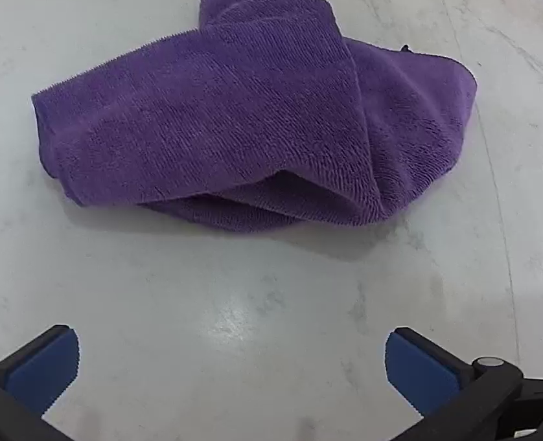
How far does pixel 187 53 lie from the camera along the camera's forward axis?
28.0 centimetres

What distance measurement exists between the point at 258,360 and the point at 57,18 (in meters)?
0.288

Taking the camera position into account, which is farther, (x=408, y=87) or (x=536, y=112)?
(x=536, y=112)

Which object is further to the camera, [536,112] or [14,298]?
[536,112]

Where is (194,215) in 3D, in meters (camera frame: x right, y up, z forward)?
(-0.041, 0.003, 0.257)

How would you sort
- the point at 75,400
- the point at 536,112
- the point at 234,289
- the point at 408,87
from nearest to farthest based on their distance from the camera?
the point at 75,400
the point at 234,289
the point at 408,87
the point at 536,112

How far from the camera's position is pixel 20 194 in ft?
0.848

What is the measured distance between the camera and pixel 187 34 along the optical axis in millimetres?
278

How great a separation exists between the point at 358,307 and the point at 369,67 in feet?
0.526

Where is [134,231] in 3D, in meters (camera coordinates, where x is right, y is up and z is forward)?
(-0.076, -0.006, 0.261)

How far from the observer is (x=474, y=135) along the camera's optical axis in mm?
331

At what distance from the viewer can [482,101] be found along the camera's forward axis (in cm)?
34.9

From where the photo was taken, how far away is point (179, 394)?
229mm

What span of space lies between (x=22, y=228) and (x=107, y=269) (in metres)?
0.059

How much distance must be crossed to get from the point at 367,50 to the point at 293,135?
0.432 ft

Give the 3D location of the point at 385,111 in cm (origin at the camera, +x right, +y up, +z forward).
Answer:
(7.2, 6.8, 29.1)

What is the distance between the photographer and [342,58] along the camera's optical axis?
282 mm

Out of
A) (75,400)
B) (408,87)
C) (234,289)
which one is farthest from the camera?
(408,87)

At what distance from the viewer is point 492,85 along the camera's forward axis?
0.359 metres

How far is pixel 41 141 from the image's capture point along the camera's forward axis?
0.267 metres

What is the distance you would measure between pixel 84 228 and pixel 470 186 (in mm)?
249

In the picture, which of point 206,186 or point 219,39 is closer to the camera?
point 206,186

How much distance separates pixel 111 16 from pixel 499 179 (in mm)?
310
